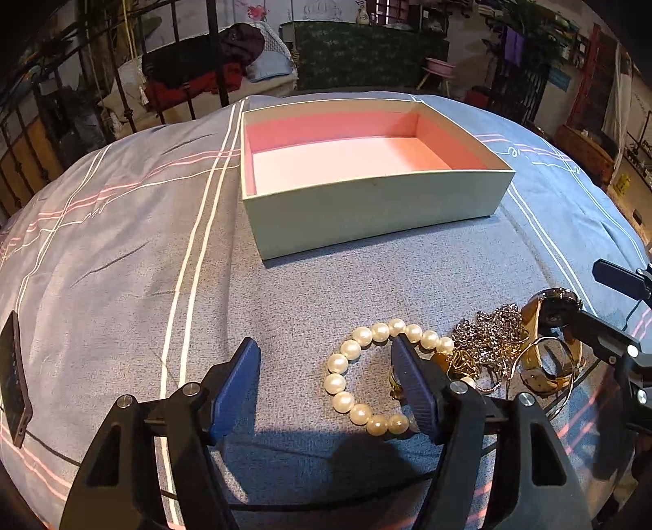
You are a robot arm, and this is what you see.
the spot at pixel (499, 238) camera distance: 0.169 meters
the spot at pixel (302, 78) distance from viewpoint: 1.774 meters
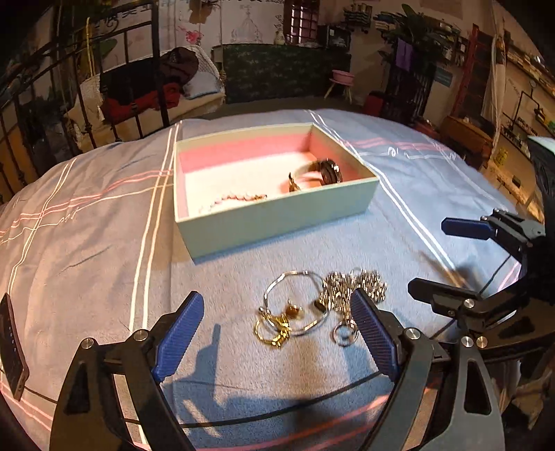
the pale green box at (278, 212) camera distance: 0.179 meters
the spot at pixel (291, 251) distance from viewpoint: 0.192 meters
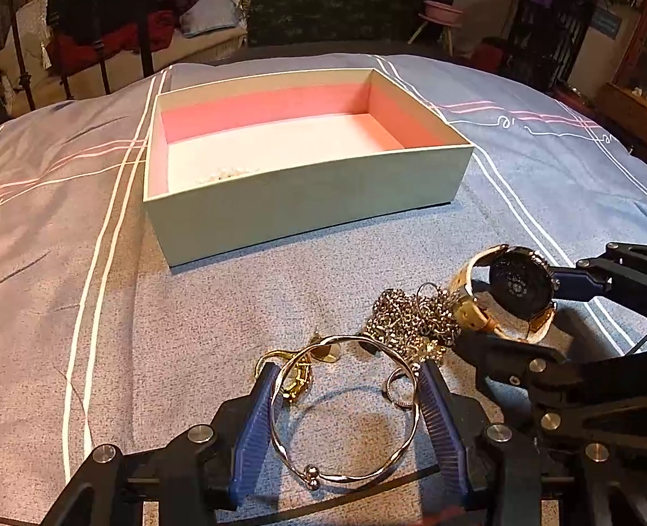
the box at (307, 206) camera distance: 0.192 meters
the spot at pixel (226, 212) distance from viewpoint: 0.174 meters
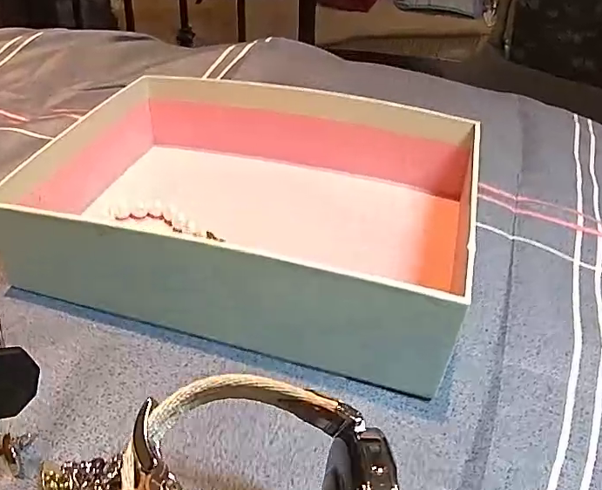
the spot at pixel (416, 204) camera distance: 0.296 meters
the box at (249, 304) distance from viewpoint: 0.189 meters
